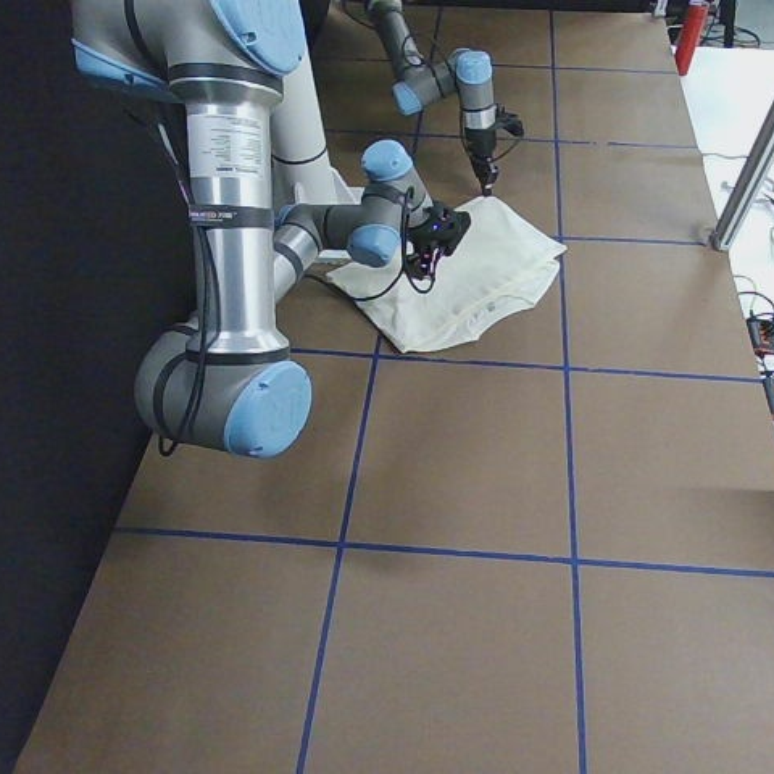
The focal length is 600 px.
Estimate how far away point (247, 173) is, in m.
0.633
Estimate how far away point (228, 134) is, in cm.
61.6
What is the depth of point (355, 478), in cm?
108.9
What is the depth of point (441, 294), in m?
1.345
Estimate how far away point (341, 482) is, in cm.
108.5
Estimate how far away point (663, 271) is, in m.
1.398
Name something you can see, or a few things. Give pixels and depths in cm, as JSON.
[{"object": "small black electronics box", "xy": [761, 331], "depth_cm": 137.7}, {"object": "red cylinder", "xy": [695, 23], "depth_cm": 196.6}]
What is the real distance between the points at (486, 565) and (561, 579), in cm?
12.7
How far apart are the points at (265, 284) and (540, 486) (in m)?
0.632
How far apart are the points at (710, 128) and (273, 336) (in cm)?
177.3
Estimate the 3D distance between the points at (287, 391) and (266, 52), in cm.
35.2
